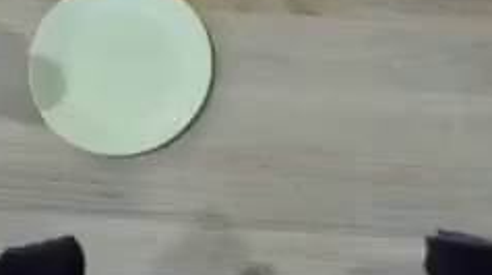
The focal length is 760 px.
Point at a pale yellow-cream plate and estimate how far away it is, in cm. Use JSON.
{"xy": [123, 44], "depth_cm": 47.7}
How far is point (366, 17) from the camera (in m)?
0.473
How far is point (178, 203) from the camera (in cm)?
46.3
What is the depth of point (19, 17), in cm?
48.5
